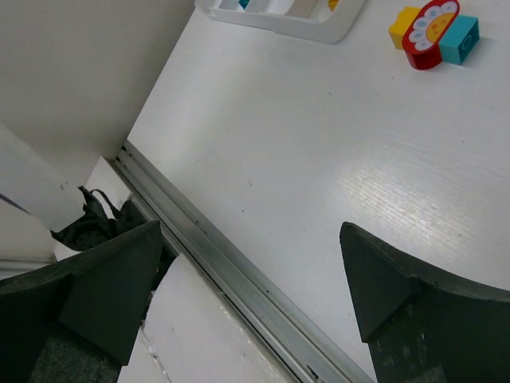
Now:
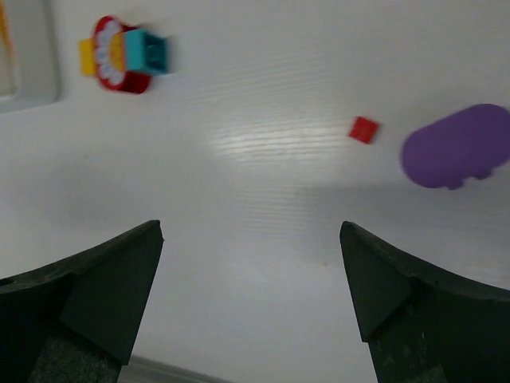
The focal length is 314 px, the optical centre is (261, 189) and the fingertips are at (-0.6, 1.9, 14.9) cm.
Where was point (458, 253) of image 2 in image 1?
out of view
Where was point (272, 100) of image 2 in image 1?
out of view
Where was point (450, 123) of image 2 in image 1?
out of view
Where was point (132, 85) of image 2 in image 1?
[425, 59]
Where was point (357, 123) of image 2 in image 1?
out of view
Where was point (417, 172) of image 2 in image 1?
out of view
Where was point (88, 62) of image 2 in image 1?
[404, 24]
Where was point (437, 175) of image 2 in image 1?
out of view
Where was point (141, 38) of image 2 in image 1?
[471, 26]
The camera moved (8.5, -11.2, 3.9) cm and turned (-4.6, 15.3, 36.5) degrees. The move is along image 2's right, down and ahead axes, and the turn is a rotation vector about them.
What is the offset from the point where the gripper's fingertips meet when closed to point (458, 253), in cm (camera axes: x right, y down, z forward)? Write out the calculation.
In image 1: out of view, so can't triangulate
Estimated depth ≈ 21.6 cm
Right of the camera ≈ 13.7 cm
Down from the camera ≈ 4.5 cm
From the fingertips = (right, down, depth) − fingertips = (13.7, 4.5, 21.6) − (-0.6, 1.9, 14.9) = (14.3, 2.6, 6.7) cm
If I closed now, would that point be between the fingertips? no
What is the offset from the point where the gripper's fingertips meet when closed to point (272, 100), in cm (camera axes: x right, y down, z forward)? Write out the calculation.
In image 1: out of view, so can't triangulate
Estimated depth ≈ 25.4 cm
Right of the camera = (x − centre x) × depth / focal length = (272 − 261) × 25.4 / 314 = 0.9 cm
Down from the camera = (y − centre y) × depth / focal length = (100 − 189) × 25.4 / 314 = -7.2 cm
From the fingertips = (right, down, depth) − fingertips = (0.9, -7.2, 25.4) − (-0.6, 1.9, 14.9) = (1.5, -9.1, 10.5) cm
If I closed now, would that point be between the fingertips? no
